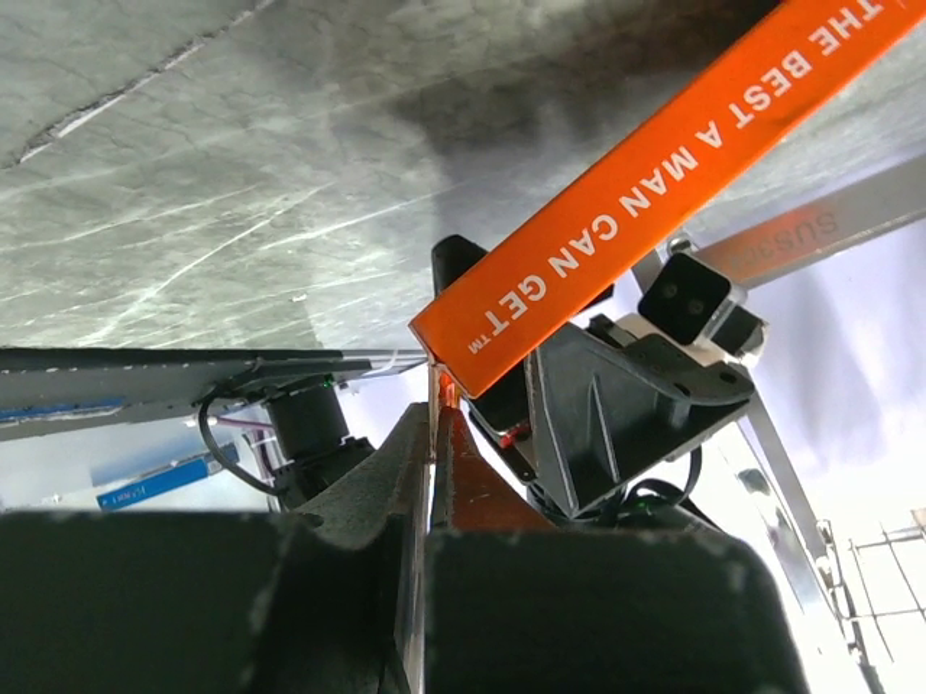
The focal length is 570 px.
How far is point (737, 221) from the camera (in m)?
0.602
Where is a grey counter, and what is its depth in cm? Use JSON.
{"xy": [216, 174], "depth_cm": 15.9}
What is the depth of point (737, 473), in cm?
42.2
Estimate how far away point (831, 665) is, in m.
0.412
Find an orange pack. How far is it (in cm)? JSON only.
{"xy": [637, 188], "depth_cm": 14.3}
